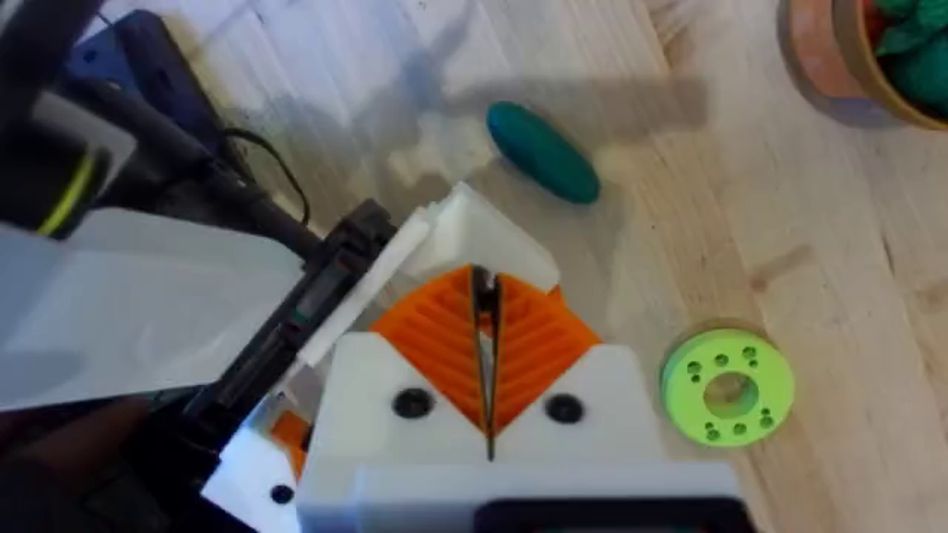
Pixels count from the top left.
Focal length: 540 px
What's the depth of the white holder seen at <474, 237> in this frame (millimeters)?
201 mm.
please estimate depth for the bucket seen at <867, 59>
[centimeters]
I'd say 25.0 cm.
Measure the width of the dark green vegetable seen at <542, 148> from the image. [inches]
That'd be about 1.3 in.
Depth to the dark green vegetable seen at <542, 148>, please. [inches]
I'd say 13.3 in.
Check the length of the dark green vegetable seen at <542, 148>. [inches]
3.6 in, roughly.
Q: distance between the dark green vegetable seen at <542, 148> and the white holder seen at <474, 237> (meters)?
Close to 0.155 m.
